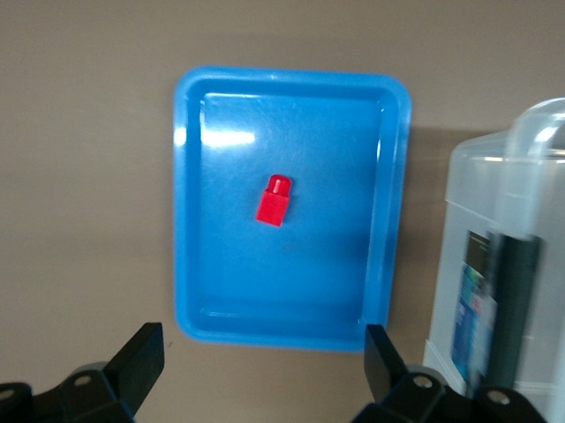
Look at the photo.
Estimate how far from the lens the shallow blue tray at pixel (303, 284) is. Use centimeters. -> 44 centimeters
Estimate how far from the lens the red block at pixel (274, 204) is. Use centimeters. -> 39 centimeters
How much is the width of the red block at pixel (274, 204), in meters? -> 0.03 meters
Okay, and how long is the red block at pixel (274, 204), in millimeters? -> 59 millimeters
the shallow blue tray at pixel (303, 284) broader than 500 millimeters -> no
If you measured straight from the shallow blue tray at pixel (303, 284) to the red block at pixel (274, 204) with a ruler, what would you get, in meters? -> 0.12 meters
